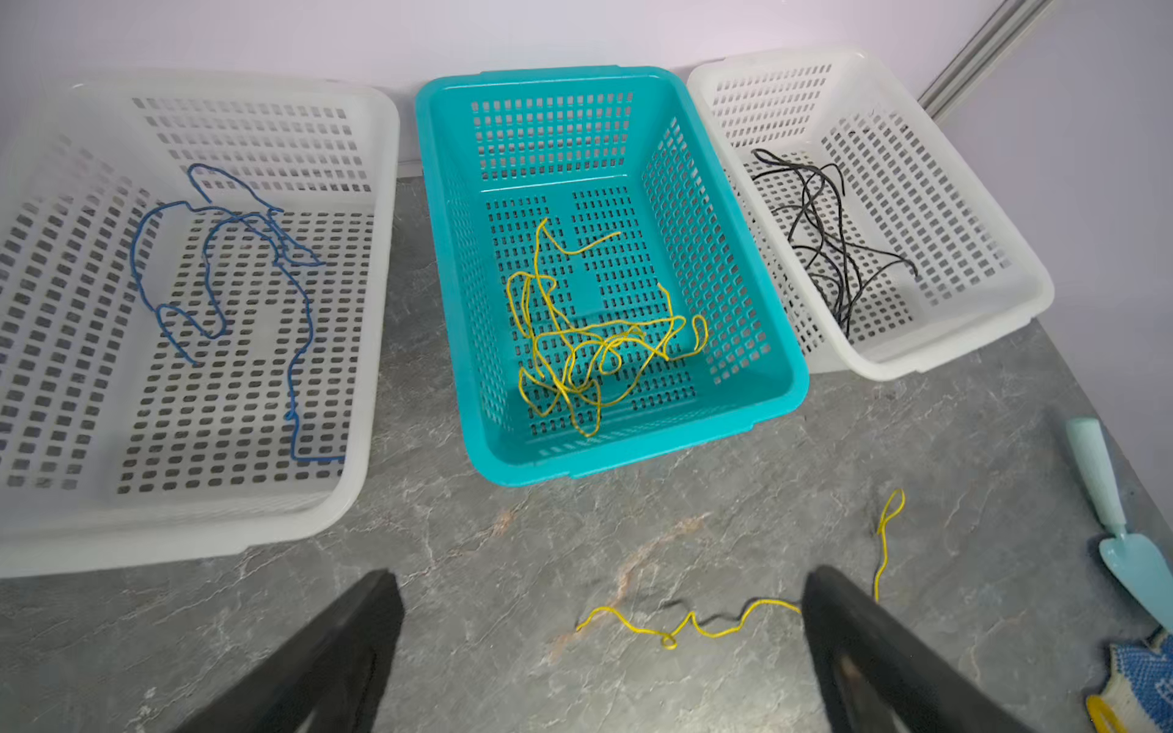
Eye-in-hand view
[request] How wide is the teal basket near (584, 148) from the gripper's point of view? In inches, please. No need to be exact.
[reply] ~10 in
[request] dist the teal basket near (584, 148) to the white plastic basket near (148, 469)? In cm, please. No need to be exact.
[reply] ~47 cm
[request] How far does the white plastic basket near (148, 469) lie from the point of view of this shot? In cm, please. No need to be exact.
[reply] ~32 cm
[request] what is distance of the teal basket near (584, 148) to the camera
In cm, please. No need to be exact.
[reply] ~46 cm
